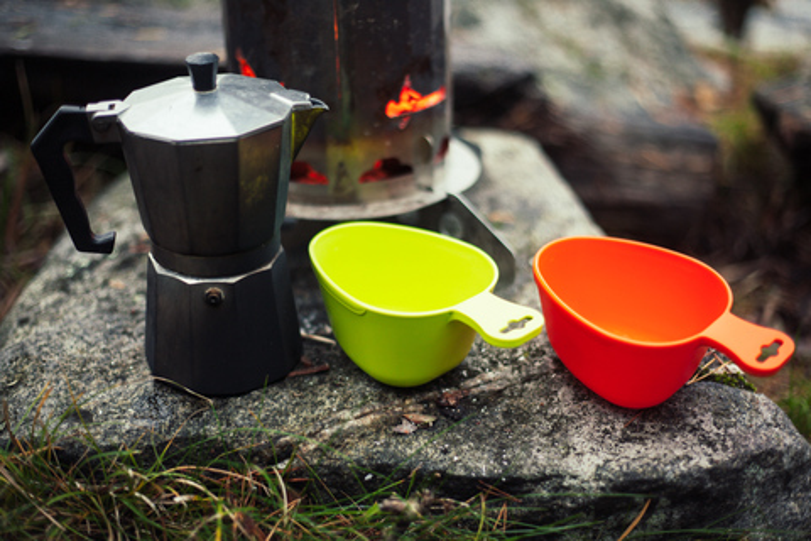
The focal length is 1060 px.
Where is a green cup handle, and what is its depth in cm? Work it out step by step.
Pixel: (499, 320)
Opposite edges: (453, 308), (539, 330)
Size in the image = √((539 - 453)² + (330 - 308)²) = 89 px
True size ≈ 4.3 cm
Depth = focal length · true size / size in the image = 1060 · 4.3 / 89 = 51.2 cm
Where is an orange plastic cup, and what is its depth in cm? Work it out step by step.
Pixel: (642, 318)
Opposite edges: (538, 284), (784, 362)
Size in the image = √((784 - 538)² + (362 - 284)²) = 258 px
True size ≈ 13.7 cm
Depth = focal length · true size / size in the image = 1060 · 13.7 / 258 = 56.3 cm
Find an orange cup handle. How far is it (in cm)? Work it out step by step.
Pixel: (751, 344)
Opposite edges: (707, 328), (788, 359)
Size in the image = √((788 - 707)² + (359 - 328)²) = 87 px
True size ≈ 4.0 cm
Depth = focal length · true size / size in the image = 1060 · 4.0 / 87 = 48.7 cm
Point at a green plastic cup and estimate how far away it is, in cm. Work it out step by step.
Pixel: (413, 300)
Opposite edges: (313, 266), (536, 335)
Size in the image = √((536 - 313)² + (335 - 266)²) = 233 px
True size ≈ 12.4 cm
Depth = focal length · true size / size in the image = 1060 · 12.4 / 233 = 56.4 cm
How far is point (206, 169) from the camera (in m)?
0.485
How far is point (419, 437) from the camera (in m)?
0.531
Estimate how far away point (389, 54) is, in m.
0.595
